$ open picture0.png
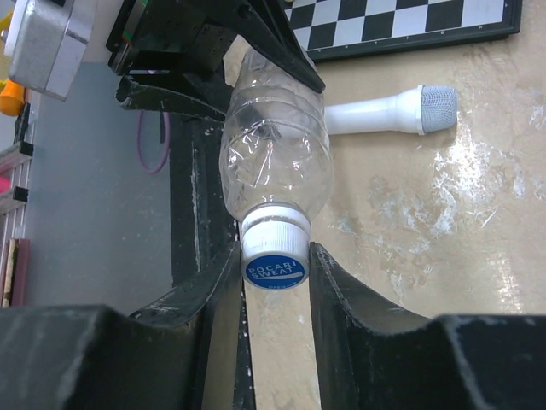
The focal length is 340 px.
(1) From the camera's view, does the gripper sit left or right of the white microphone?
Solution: left
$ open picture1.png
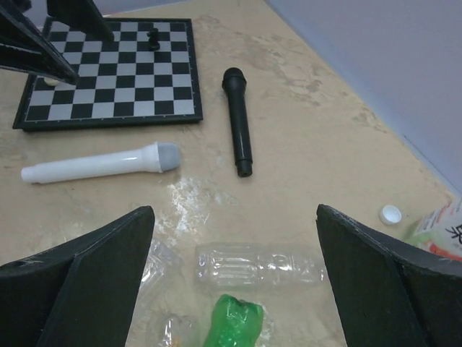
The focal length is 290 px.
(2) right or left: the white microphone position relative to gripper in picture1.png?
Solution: left
